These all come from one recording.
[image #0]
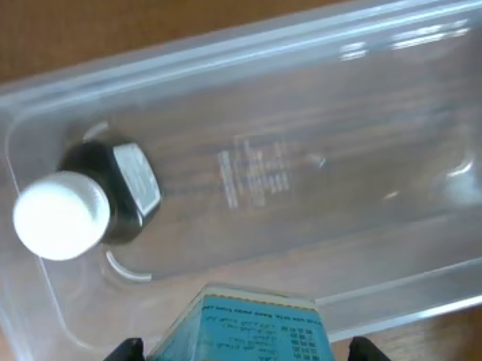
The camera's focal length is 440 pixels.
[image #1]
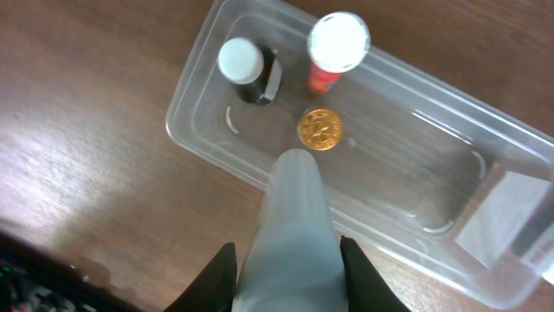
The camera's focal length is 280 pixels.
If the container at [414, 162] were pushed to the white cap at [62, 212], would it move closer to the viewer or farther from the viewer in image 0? closer
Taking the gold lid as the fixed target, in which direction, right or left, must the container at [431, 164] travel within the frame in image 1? left
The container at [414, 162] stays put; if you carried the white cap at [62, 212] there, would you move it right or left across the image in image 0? right
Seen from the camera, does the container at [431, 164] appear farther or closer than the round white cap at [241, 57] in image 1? farther
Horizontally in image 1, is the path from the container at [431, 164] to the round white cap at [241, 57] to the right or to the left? left
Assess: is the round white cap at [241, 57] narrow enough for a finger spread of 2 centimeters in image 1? no
